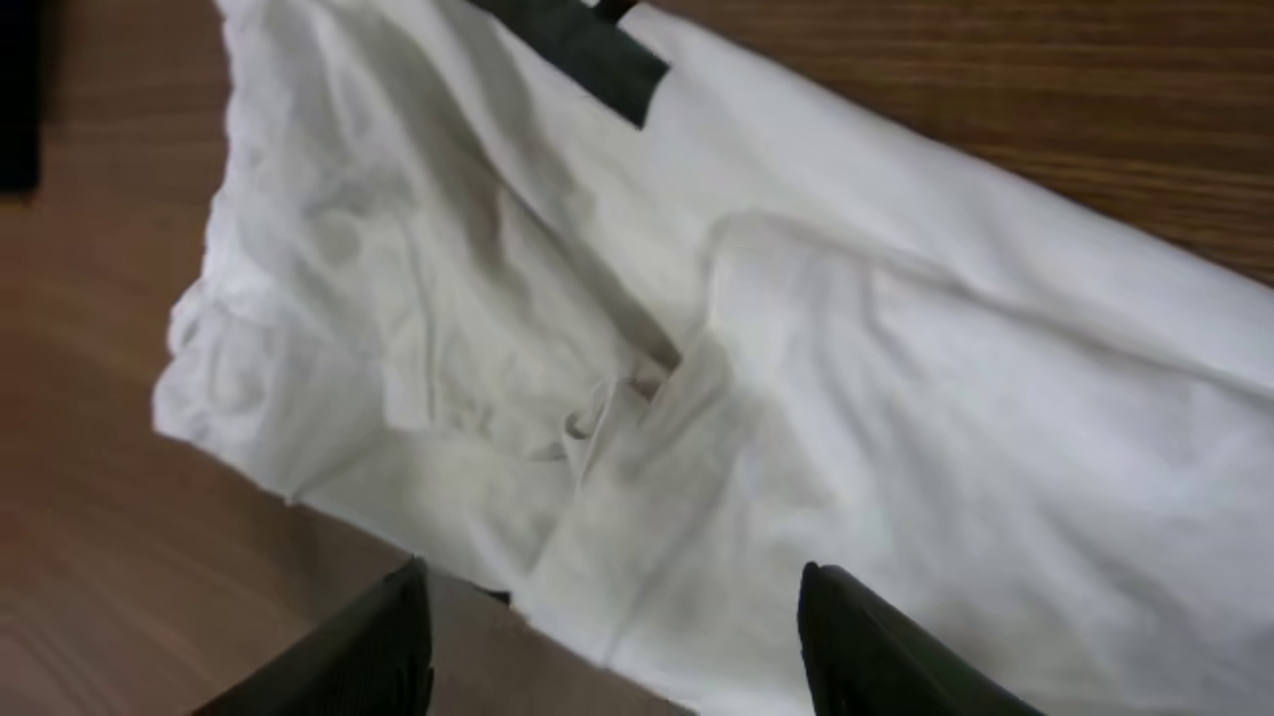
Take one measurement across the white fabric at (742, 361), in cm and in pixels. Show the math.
Real span ≈ 15.9 cm
Opposite edges: (602, 667), (860, 107)
Apparent span = sqrt((860 - 602)^2 + (667 - 107)^2) = 617 px
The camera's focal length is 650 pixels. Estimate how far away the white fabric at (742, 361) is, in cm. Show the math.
Depth = focal length * real span / apparent span = 650 * 15.9 / 617 = 16.8 cm
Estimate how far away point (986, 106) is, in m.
0.155
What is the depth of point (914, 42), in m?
0.161
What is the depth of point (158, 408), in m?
0.304
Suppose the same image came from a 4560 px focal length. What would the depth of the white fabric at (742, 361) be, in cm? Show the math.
Depth = focal length * real span / apparent span = 4560 * 15.9 / 617 = 117.5 cm
